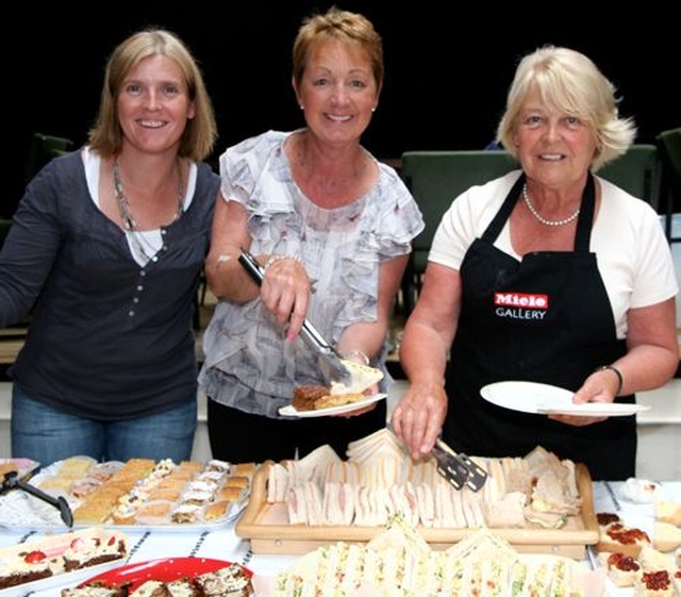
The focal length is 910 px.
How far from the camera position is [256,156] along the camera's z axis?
2.38 m

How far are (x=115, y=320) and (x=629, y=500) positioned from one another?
133cm

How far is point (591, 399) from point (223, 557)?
82 cm

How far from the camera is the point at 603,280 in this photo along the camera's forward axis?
6.98 ft

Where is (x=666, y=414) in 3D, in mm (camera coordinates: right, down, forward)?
(1451, 516, 4051)

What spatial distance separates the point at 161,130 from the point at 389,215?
2.07 ft

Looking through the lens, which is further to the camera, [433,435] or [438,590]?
[433,435]

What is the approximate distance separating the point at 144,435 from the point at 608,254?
1.28 m

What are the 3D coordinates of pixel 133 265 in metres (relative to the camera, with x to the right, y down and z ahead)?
(-0.53, -0.08, 2.33)

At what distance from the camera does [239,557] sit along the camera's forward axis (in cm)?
179

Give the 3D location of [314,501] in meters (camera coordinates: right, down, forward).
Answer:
(-0.05, 0.42, 1.87)

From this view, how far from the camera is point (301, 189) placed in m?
2.35

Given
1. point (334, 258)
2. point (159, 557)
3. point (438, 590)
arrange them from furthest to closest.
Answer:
point (334, 258) → point (159, 557) → point (438, 590)

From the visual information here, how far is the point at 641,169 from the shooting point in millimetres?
4836

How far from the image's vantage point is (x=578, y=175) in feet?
6.92

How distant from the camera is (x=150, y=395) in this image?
243cm

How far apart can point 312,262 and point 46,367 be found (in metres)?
0.76

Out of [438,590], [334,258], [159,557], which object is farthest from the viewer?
[334,258]

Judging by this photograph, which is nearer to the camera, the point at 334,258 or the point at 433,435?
the point at 433,435

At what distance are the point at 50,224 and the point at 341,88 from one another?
819 mm

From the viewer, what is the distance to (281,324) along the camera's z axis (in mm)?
2336

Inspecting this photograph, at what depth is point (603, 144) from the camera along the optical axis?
2098 millimetres

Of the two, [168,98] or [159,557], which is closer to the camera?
[159,557]
